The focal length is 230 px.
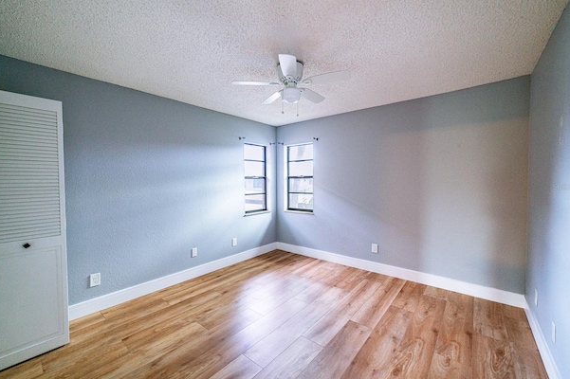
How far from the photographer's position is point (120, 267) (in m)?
2.74

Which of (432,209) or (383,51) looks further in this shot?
(432,209)

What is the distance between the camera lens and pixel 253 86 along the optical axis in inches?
108

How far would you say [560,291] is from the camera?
5.16 feet

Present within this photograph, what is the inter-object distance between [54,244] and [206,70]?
2.12 metres

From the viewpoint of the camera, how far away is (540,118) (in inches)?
84.6

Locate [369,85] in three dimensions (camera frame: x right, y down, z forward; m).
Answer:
(1.00, -1.24, 2.74)

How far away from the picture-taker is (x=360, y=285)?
3.17 m

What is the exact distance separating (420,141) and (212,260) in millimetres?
3552

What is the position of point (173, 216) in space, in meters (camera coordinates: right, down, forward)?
(-1.57, 0.38, 3.23)

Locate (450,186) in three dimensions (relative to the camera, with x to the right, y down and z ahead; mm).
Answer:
(2129, -45, 2999)

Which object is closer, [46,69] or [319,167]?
[46,69]

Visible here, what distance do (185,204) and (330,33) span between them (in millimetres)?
2792

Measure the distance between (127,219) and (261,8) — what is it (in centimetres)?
269

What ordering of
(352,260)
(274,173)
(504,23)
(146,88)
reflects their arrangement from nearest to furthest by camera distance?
(504,23), (146,88), (352,260), (274,173)

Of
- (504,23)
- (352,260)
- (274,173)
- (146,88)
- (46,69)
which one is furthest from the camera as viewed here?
(274,173)

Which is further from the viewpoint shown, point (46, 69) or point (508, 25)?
point (46, 69)

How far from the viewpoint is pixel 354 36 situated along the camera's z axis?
5.88ft

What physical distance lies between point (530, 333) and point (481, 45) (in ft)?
8.58

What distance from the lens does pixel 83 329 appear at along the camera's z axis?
226 centimetres

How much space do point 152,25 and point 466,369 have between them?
136 inches

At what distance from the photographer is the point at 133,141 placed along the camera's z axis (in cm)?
284

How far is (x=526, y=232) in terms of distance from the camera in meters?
2.55
